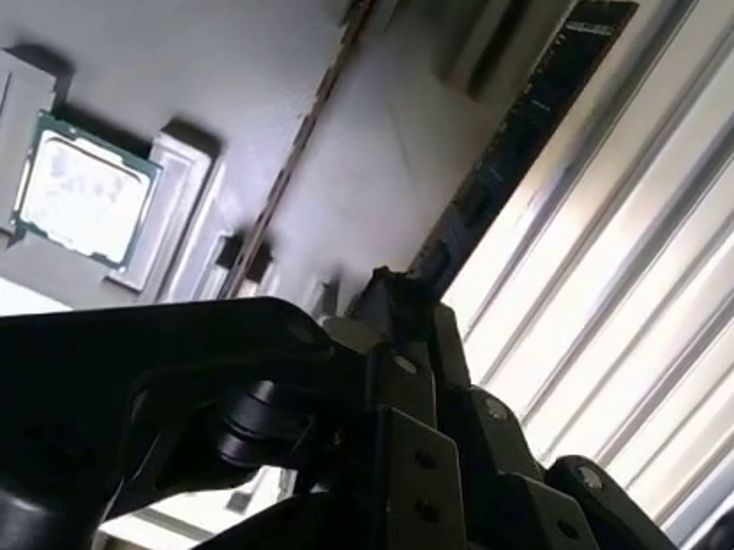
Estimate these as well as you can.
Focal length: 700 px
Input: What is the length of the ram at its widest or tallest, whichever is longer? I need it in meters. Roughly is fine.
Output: About 0.07 m.
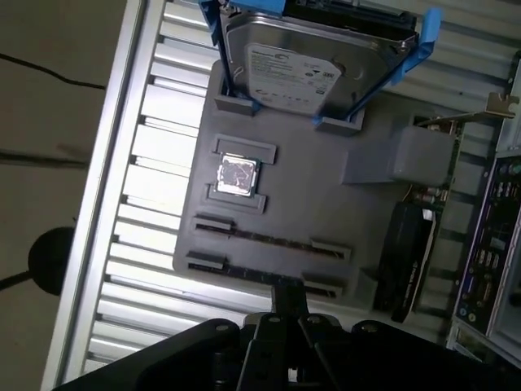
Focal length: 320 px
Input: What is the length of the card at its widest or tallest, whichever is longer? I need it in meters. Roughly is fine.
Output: About 0.09 m.
